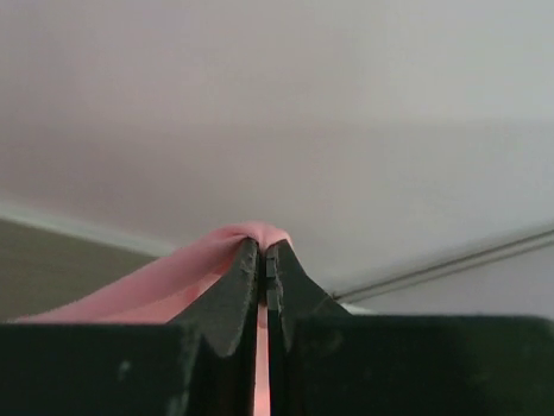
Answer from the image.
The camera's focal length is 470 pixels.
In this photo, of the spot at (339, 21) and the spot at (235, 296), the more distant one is the spot at (339, 21).
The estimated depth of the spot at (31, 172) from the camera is 20.0 in.
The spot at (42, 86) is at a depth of 15.3 in.
